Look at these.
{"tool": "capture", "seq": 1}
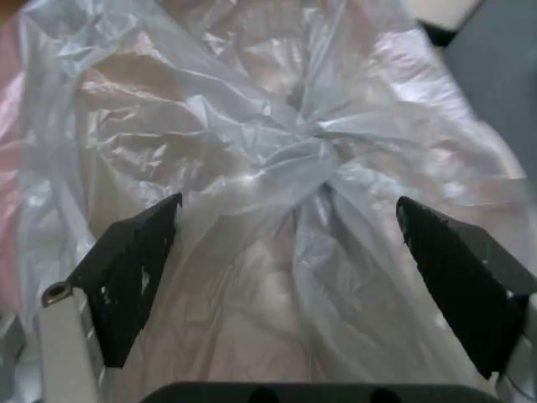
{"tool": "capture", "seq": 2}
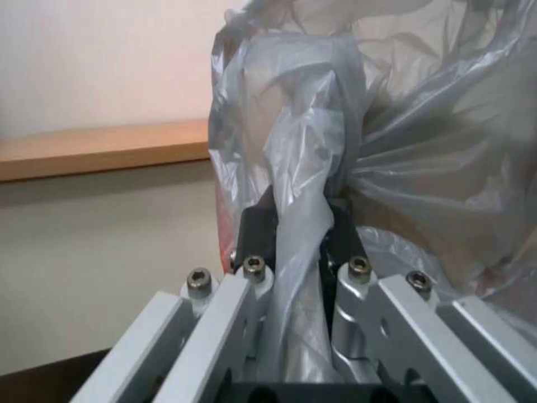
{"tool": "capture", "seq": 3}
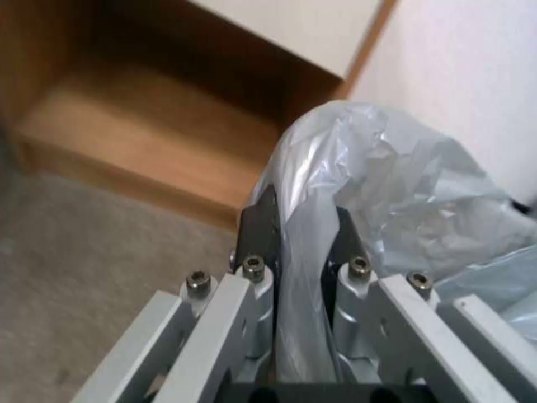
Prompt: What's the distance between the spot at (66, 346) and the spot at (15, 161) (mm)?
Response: Around 233 millimetres, point to point.

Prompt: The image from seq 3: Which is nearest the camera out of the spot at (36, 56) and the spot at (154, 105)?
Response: The spot at (36, 56), I think.

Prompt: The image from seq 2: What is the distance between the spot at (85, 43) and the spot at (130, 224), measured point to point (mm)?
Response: My estimate is 402 millimetres.

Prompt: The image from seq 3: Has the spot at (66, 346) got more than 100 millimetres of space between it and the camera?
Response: yes

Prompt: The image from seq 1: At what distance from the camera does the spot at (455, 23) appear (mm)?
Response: 829 millimetres.

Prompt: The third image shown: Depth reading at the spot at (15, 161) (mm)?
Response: It's roughly 405 millimetres from the lens.

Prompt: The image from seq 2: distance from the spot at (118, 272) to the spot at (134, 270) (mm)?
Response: Roughly 15 millimetres.

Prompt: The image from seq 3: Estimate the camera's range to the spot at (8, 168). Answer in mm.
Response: Somewhere near 401 millimetres.

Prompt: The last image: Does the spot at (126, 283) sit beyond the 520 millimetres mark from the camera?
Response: no

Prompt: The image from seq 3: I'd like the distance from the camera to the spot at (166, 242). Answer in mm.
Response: Around 443 millimetres.

